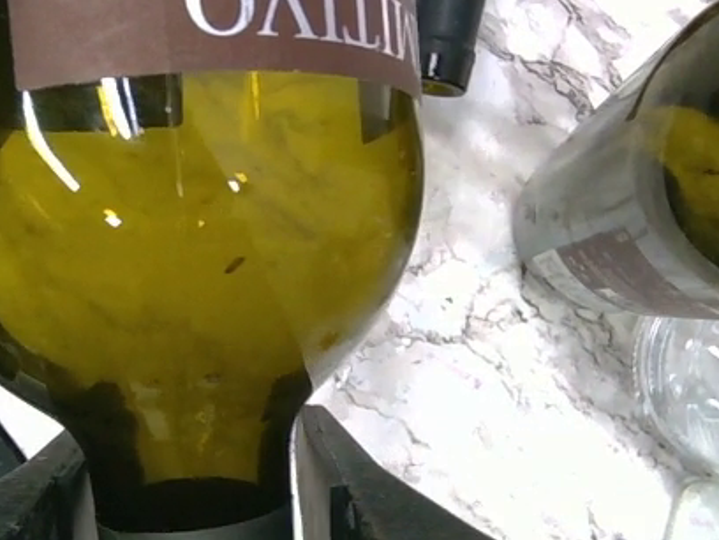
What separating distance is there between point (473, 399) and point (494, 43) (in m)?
0.158

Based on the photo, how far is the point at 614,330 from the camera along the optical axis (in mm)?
351

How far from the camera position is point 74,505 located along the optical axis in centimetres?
9.6

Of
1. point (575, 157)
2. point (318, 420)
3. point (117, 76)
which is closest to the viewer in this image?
point (117, 76)

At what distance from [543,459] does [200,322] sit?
0.938 feet

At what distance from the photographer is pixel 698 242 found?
173 millimetres

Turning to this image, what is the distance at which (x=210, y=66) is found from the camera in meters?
0.087

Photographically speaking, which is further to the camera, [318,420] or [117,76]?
[318,420]

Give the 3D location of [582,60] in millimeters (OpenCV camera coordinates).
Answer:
(94, -90, 356)

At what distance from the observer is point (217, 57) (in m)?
0.087

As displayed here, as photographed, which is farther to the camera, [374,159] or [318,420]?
[318,420]

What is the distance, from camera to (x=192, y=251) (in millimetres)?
90

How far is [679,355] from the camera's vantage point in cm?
34.9

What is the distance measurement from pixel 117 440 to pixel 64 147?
4.1 cm

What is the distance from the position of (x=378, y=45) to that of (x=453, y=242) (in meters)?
0.257

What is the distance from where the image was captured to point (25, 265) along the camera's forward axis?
0.089 meters

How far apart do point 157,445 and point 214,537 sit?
1.5 centimetres

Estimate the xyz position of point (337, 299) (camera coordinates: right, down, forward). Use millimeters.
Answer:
(-3, 4, 103)

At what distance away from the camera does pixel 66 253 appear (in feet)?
0.290

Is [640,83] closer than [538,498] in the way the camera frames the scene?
Yes

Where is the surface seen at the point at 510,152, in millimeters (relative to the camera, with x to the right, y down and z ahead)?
(64, -51, 356)

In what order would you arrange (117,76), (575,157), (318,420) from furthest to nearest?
(575,157)
(318,420)
(117,76)

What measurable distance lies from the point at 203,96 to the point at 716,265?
0.128 meters
